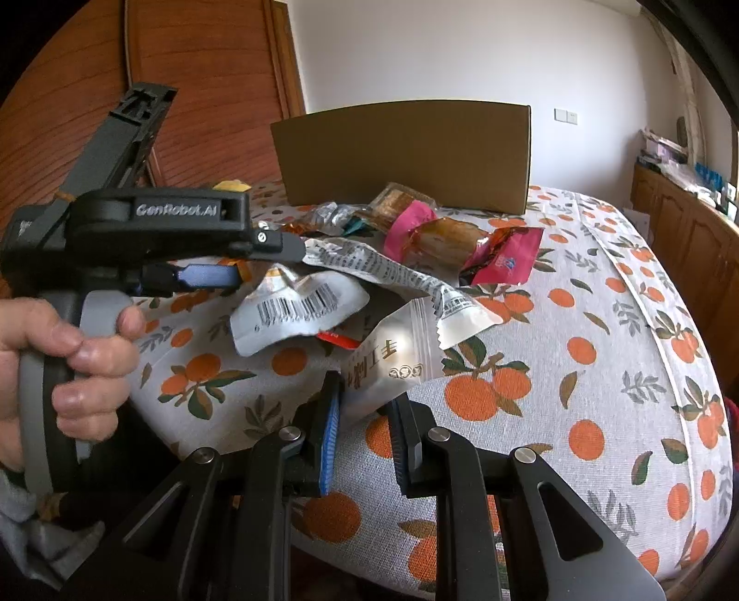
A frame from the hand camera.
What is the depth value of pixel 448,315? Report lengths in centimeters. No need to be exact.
roughly 13 cm

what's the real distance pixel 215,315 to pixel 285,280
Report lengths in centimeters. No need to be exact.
roughly 9 cm

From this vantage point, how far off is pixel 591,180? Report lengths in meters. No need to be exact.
roughly 1.35 m

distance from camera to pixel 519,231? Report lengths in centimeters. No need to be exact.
roughly 17 cm

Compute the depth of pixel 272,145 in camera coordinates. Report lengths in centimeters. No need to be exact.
roughly 103 cm

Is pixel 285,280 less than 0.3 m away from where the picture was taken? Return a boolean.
true

